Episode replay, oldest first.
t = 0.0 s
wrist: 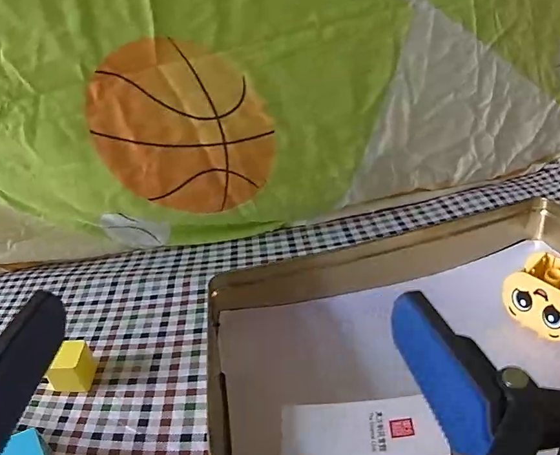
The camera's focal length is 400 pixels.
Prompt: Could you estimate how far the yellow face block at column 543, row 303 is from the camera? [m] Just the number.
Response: 0.203

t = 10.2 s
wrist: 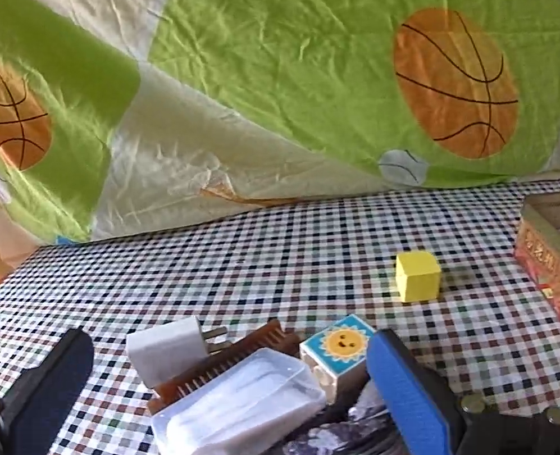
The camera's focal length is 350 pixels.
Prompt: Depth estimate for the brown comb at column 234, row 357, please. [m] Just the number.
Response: 0.196

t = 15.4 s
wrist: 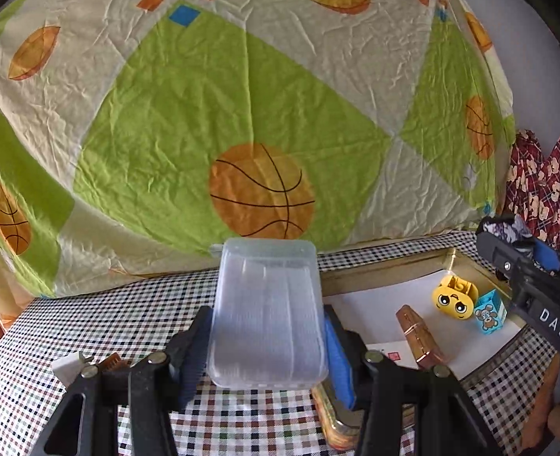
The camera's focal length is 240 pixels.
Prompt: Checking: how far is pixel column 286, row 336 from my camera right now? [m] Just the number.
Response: 0.098

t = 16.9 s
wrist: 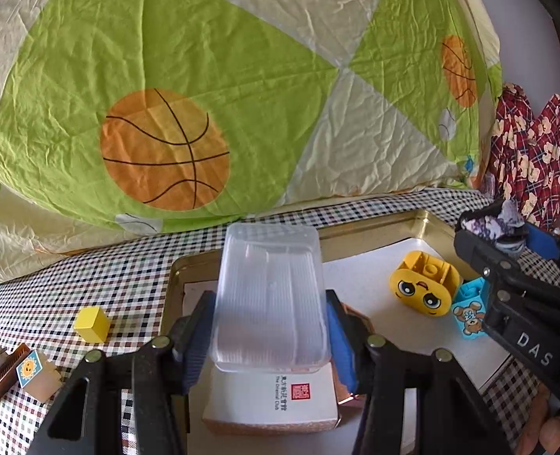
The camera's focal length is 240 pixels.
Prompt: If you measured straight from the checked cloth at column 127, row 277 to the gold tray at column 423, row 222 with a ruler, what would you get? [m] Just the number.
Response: 0.372

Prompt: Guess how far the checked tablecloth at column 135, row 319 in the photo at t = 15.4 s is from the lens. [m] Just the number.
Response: 0.289

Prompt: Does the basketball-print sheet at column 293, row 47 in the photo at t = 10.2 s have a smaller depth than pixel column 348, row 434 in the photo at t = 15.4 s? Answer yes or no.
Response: No

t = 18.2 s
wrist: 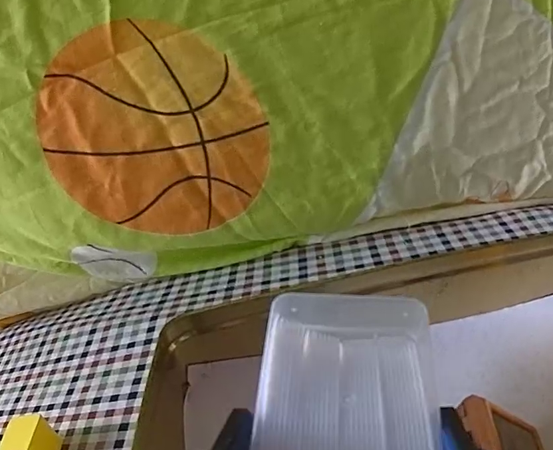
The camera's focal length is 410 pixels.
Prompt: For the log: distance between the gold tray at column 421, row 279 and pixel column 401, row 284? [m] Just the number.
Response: 0.011

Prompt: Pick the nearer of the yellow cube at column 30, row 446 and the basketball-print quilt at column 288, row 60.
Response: yellow cube

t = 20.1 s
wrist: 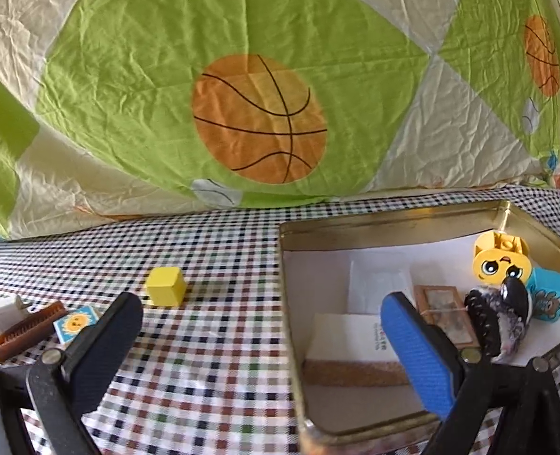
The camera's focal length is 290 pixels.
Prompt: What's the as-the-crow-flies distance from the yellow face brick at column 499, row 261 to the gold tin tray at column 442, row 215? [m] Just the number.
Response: 0.088

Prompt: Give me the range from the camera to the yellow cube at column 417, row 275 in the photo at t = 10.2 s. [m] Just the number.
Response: 0.225

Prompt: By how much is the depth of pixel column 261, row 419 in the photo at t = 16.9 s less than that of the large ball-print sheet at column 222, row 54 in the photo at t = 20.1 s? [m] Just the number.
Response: 0.173

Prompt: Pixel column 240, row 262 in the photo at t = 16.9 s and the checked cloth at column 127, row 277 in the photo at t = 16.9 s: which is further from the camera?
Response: checked cloth at column 127, row 277 in the photo at t = 16.9 s

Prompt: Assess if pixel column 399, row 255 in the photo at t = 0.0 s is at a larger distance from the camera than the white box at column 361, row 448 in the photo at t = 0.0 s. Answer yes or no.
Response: Yes

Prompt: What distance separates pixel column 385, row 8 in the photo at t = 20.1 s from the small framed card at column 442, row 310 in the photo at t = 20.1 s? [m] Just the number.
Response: 0.338

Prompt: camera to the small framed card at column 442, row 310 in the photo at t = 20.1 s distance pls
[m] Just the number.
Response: 0.184

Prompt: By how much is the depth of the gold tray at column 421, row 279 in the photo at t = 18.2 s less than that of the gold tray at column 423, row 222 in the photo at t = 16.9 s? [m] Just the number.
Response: 0.057

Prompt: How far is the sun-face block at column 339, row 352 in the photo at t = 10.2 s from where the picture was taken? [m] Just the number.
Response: 0.167

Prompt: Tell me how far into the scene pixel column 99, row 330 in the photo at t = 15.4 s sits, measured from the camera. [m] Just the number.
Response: 0.260

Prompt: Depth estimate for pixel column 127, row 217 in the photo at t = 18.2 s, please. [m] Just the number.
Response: 0.275

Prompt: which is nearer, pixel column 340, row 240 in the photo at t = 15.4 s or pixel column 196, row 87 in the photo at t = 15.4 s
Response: pixel column 196, row 87 in the photo at t = 15.4 s

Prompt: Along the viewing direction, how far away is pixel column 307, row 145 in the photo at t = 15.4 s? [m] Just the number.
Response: 0.338

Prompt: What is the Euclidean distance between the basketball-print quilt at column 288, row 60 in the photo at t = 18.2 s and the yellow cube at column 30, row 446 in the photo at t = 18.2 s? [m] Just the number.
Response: 0.270

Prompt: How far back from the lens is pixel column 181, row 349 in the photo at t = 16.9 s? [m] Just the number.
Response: 0.067

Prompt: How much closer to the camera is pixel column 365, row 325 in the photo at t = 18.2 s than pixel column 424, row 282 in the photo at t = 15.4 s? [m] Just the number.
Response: 0.191

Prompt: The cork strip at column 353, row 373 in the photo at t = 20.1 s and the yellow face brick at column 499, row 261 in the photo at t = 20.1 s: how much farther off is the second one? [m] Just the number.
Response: 0.051

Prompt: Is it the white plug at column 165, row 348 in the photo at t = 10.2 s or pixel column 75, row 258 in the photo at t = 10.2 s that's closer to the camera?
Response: white plug at column 165, row 348 in the photo at t = 10.2 s

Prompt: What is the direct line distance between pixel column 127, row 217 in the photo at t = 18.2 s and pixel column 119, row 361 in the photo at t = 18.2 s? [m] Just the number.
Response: 0.099

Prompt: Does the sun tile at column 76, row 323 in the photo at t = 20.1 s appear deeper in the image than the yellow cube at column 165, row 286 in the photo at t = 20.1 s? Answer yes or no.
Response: No

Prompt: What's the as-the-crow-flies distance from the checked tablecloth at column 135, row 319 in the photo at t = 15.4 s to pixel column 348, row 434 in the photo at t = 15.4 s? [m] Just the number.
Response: 0.317

